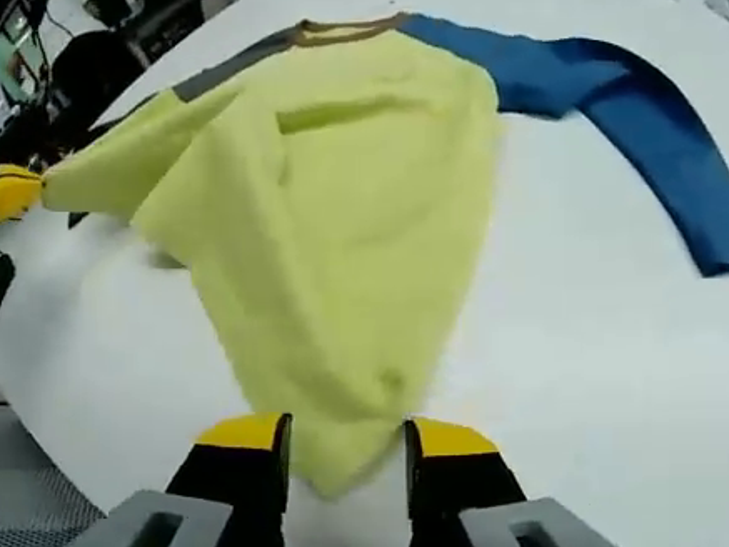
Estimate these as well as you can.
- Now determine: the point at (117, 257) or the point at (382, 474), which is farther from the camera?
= point at (117, 257)
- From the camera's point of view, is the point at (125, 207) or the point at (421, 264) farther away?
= point at (125, 207)
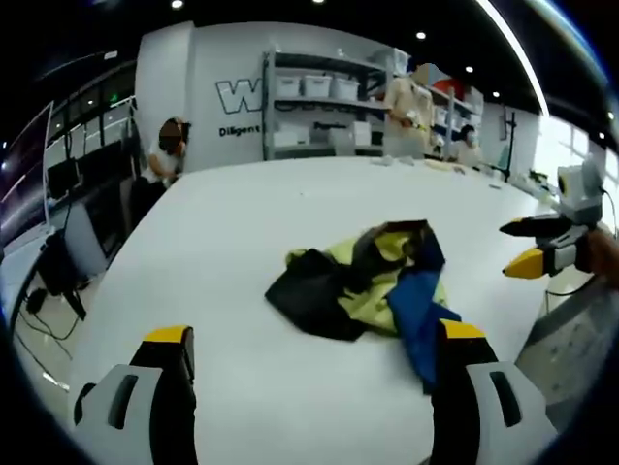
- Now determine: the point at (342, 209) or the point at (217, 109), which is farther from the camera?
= point at (217, 109)
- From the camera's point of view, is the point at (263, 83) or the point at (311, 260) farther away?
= point at (263, 83)
